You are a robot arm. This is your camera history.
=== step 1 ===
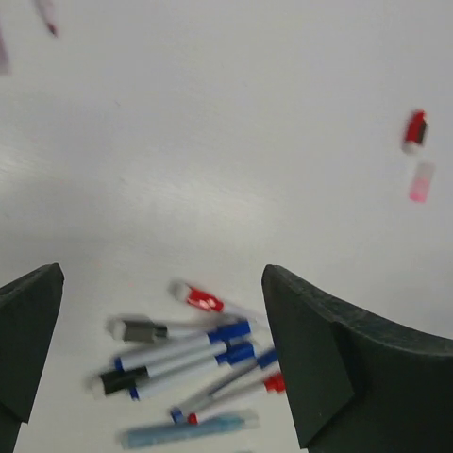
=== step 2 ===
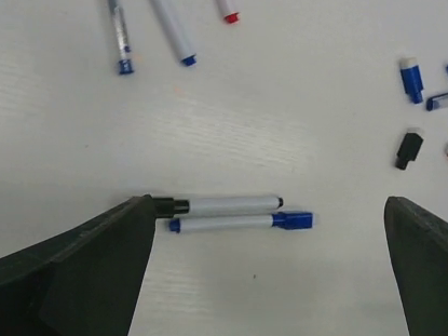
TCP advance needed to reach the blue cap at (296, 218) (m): 0.077
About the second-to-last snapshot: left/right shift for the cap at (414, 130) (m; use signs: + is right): +0.237
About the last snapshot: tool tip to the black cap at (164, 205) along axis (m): 0.055
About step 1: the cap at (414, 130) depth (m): 0.353
